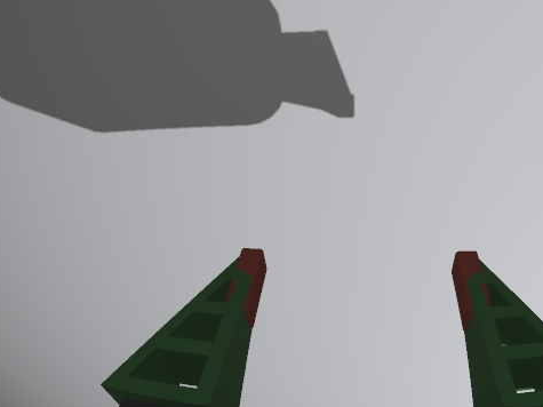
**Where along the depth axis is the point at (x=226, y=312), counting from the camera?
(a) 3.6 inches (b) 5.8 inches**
(a) 3.6 inches

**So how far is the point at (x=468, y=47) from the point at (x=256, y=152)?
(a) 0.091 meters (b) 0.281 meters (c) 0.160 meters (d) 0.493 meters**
(a) 0.091 meters

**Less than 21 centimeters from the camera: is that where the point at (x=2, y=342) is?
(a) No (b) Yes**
(a) No

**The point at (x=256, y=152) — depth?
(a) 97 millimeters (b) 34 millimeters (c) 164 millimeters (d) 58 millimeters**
(c) 164 millimeters

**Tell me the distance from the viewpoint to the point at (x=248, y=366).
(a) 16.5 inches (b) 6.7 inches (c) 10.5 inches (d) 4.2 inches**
(c) 10.5 inches

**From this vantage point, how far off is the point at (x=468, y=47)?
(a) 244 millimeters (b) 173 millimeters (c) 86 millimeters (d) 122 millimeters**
(d) 122 millimeters

